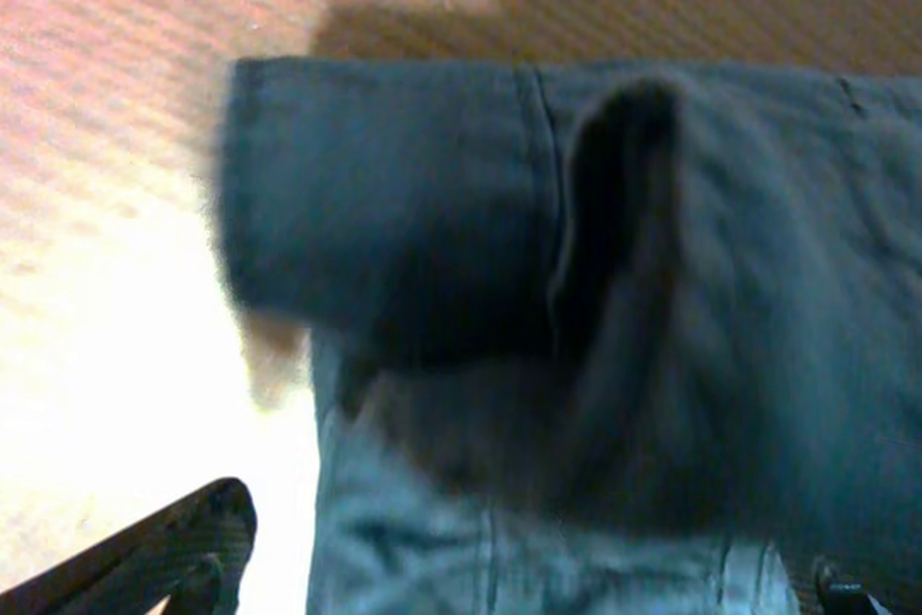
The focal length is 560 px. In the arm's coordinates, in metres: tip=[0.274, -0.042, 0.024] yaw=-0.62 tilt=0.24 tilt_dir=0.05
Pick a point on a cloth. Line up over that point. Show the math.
Cloth: at (881, 178)
Going straight down, the gripper lands at: (489, 427)
Gap right in the picture ≈ 0.087 m
Gap up in the picture ≈ 0.054 m
Picture right, in the arm's axes = (cos(yaw), sin(yaw)) = (cos(-0.62), sin(-0.62)) = (0.814, -0.581)
Picture up, in the arm's axes = (-sin(yaw), cos(yaw)) = (0.581, 0.814)
Move = gap right × picture right + gap up × picture up = 0.087 × (0.814, -0.581) + 0.054 × (0.581, 0.814) = (0.102, -0.007) m
Target = tip + move = (0.274, -0.042) + (0.102, -0.007) = (0.376, -0.049) m
Length of the move = √(0.102² + (-0.007)²) = 0.102 m
Lined up before the move (within 0.02 m)? 0.102 ≥ 0.02, so no
